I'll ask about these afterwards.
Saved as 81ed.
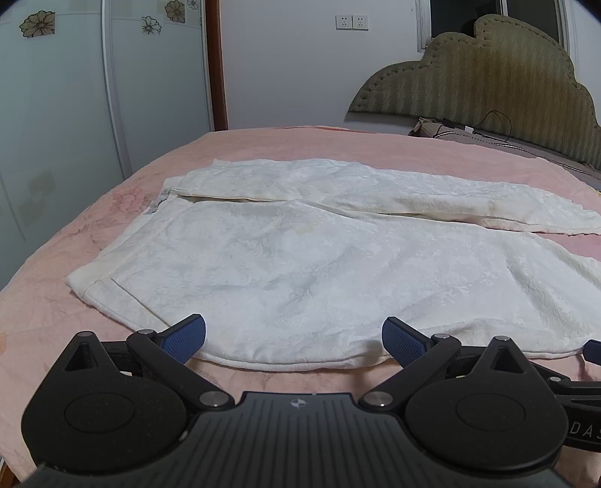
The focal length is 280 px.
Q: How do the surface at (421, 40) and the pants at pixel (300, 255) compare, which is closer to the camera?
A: Between the surface at (421, 40) and the pants at pixel (300, 255), the one closer to the camera is the pants at pixel (300, 255).
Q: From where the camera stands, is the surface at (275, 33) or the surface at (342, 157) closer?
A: Depth-wise, of the surface at (275, 33) and the surface at (342, 157), the nearer is the surface at (342, 157).
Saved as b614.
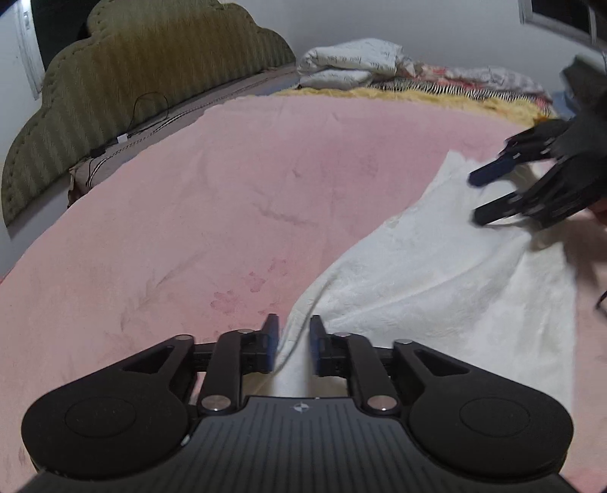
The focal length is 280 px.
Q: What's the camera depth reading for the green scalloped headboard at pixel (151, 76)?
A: As far as I can tell, the green scalloped headboard at pixel (151, 76) is 1009 mm from the camera.
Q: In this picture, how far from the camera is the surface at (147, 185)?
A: The surface at (147, 185) sits 368 mm from the camera.
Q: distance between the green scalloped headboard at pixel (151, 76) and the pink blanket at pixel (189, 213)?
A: The distance separating the green scalloped headboard at pixel (151, 76) and the pink blanket at pixel (189, 213) is roughly 1227 mm.
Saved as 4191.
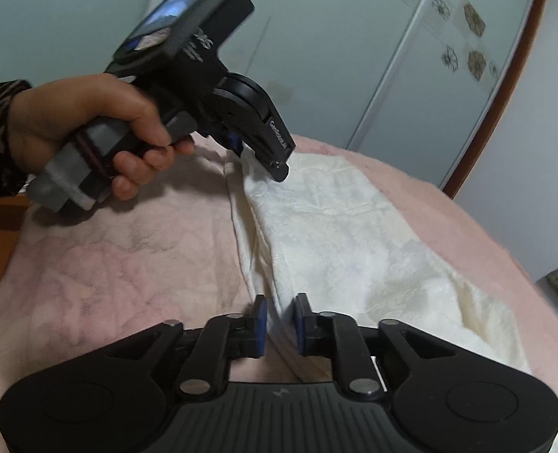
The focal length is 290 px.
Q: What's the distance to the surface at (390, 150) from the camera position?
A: The distance from the camera to the surface at (390, 150) is 1085 mm.
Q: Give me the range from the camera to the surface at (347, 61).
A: The distance from the camera to the surface at (347, 61) comes out to 760 mm.
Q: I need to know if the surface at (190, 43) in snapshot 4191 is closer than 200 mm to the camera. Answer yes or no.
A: Yes.
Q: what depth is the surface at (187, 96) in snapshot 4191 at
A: In camera coordinates, the surface at (187, 96) in snapshot 4191 has a depth of 162 mm.
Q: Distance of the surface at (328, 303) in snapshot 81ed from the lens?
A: The surface at (328, 303) in snapshot 81ed sits 193 mm from the camera.
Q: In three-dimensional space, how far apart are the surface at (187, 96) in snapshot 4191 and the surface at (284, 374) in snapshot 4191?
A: The straight-line distance between the surface at (187, 96) in snapshot 4191 and the surface at (284, 374) in snapshot 4191 is 168 mm.
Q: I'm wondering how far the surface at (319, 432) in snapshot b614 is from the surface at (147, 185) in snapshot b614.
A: The distance from the surface at (147, 185) in snapshot b614 to the surface at (319, 432) in snapshot b614 is 415 mm.
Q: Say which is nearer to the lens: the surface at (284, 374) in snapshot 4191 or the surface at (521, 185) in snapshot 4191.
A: Of the surface at (284, 374) in snapshot 4191 and the surface at (521, 185) in snapshot 4191, nearest the camera position is the surface at (284, 374) in snapshot 4191.
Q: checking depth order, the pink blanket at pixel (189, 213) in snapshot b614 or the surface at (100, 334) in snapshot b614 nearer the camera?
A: Between the pink blanket at pixel (189, 213) in snapshot b614 and the surface at (100, 334) in snapshot b614, the one more in the foreground is the surface at (100, 334) in snapshot b614.
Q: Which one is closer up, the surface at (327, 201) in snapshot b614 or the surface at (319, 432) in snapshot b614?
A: In the comparison between the surface at (327, 201) in snapshot b614 and the surface at (319, 432) in snapshot b614, the closer to the camera is the surface at (319, 432) in snapshot b614.
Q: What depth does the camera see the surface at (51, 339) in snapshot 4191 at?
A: The surface at (51, 339) in snapshot 4191 appears at a camera distance of 100 mm.
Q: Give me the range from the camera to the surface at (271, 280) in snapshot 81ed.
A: From where the picture was taken, the surface at (271, 280) in snapshot 81ed is about 217 mm away.
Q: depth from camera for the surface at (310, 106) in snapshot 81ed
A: The camera is separated from the surface at (310, 106) in snapshot 81ed by 1384 mm.
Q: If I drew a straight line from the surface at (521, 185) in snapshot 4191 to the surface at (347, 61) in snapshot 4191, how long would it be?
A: The segment joining the surface at (521, 185) in snapshot 4191 and the surface at (347, 61) in snapshot 4191 has a length of 1089 mm.
